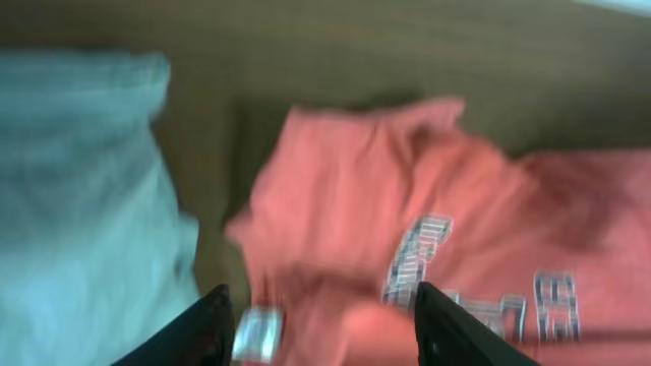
<question>how far the surface at <504, 254> from the surface at <504, 126></question>
<answer>That's roughly 5.8 inches.</answer>
<question>Quick one: depth of the surface at <297, 163>?</question>
<answer>Depth: 11.6 inches.</answer>
<question>The surface at <567, 321> — depth?</question>
<answer>About 13.1 inches from the camera.</answer>
